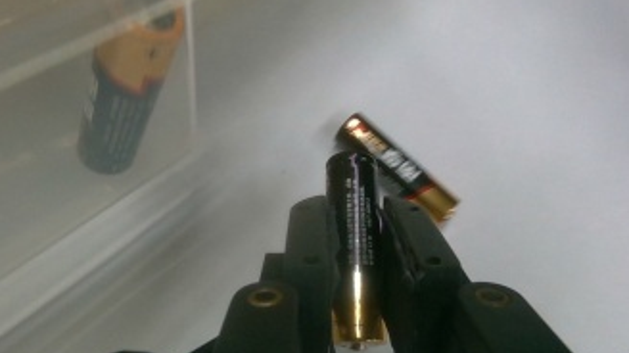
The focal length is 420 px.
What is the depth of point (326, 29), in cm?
18.4
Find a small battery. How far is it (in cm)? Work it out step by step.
Position in the image: (349, 165)
Edge pixels: (350, 152), (361, 347)
Size in the image = √((361 − 350)² + (347 − 152)²) = 195 px
Real size ≈ 5.1 cm
Depth = focal length × real size / size in the image = 420 × 5.1 / 195 = 11.0 cm
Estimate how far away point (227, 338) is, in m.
0.062
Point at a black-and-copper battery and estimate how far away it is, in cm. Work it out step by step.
Position in the image: (361, 135)
Edge pixels: (345, 122), (451, 216)
Size in the image = √((451 − 345)² + (216 − 122)²) = 142 px
Real size ≈ 5.0 cm
Depth = focal length × real size / size in the image = 420 × 5.0 / 142 = 14.8 cm
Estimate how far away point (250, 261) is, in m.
0.135
